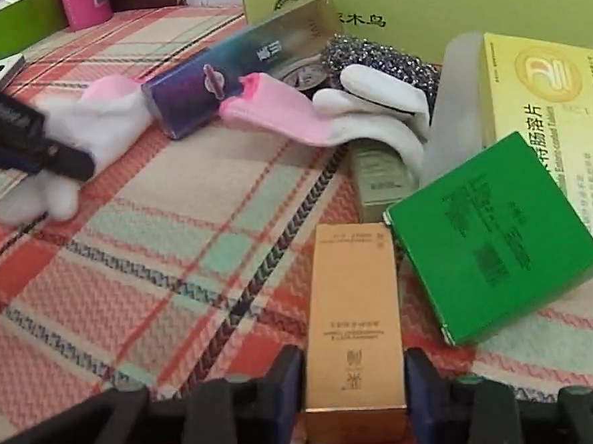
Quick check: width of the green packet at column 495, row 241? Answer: About 2.4 in.
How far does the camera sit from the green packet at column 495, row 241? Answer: About 6.7 in.
